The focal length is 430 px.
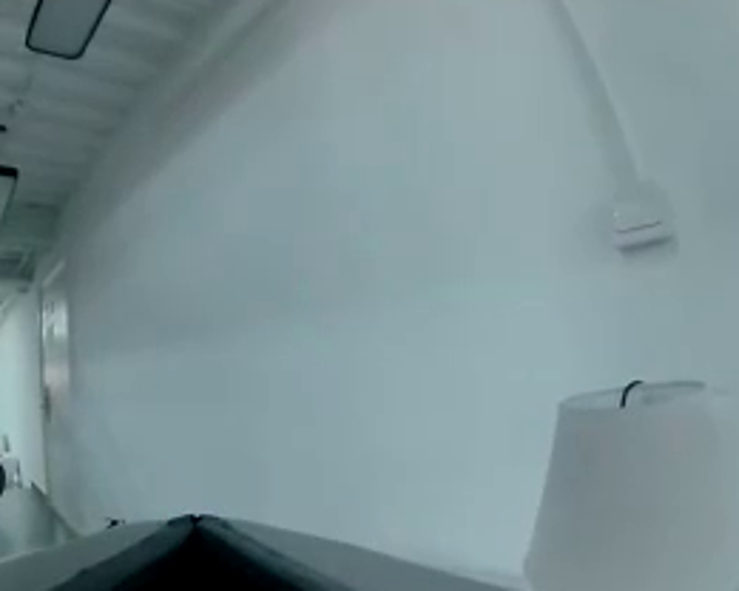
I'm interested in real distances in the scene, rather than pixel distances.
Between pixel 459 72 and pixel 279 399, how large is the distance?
89.5cm

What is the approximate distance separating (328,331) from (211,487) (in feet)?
2.439

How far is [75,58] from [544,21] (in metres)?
1.348

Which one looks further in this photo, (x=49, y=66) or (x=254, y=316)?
(x=49, y=66)

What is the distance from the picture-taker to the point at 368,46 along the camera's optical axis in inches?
39.95

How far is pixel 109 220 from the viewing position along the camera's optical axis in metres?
2.027

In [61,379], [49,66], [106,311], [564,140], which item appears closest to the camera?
[564,140]

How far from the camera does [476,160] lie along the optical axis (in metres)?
0.855

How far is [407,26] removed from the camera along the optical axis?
94.5 centimetres

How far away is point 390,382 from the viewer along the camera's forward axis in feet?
3.096

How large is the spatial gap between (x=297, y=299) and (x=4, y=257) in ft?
12.300

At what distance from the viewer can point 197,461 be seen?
1.366 meters

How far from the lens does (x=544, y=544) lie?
1.279ft

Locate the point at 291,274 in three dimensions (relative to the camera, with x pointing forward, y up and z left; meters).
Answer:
(1.143, 0.058, 0.204)

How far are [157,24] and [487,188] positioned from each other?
60.56 inches

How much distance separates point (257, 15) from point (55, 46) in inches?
26.93

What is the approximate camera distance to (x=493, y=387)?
81.1 cm

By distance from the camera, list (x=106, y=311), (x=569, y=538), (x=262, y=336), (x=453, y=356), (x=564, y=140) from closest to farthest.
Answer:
(x=569, y=538) → (x=564, y=140) → (x=453, y=356) → (x=262, y=336) → (x=106, y=311)

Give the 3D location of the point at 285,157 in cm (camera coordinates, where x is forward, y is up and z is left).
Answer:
(117.7, 39.1, 22.0)

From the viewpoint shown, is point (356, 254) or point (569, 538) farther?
point (356, 254)

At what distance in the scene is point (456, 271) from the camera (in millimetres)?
873

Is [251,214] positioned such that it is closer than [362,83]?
No

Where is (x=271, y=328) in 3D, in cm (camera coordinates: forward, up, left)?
(117.7, -9.1, 26.7)
